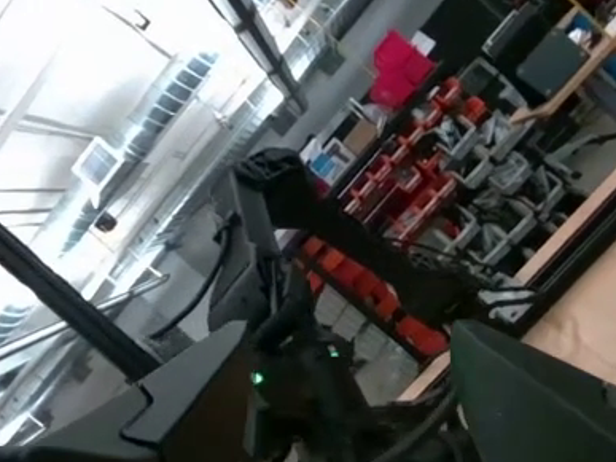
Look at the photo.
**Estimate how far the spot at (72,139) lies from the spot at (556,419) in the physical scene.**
~14.1 feet

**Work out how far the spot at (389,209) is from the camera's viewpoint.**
~8.0 feet

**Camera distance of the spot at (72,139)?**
~12.8 feet

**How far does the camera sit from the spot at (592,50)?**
~7.1 feet

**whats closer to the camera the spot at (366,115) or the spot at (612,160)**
The spot at (366,115)

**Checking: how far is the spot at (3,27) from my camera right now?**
~9.3 feet

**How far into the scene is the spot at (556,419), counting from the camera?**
~0.2 feet

